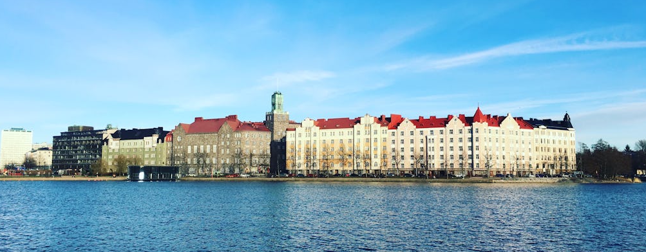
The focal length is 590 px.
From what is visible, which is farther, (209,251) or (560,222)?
(560,222)

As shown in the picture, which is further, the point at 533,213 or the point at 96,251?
the point at 533,213

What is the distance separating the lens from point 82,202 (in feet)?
246

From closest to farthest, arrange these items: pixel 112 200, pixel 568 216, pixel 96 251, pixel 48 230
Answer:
pixel 96 251 → pixel 48 230 → pixel 568 216 → pixel 112 200

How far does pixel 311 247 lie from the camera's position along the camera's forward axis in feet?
127

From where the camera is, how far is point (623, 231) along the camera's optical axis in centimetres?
4679

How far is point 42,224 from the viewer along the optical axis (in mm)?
50910

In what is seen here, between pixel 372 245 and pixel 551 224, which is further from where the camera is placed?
pixel 551 224

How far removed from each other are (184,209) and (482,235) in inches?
1361

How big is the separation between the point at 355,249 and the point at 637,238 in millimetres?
21618

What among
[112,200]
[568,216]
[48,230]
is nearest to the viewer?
[48,230]

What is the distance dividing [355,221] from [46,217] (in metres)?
29.5

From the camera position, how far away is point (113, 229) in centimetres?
4753

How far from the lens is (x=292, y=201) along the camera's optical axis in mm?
75366

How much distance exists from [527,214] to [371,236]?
22.6m

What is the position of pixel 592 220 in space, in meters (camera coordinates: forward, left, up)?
(53.60, -24.52, -8.66)

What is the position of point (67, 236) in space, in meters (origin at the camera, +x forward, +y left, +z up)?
(43.22, 18.72, -8.16)

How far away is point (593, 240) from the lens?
41792mm

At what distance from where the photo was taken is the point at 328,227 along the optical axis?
158ft

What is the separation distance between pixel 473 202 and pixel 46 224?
155ft

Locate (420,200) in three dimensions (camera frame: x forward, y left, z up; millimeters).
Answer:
(74482, -12389, -9502)

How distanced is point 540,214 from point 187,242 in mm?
35772

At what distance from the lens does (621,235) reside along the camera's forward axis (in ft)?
145
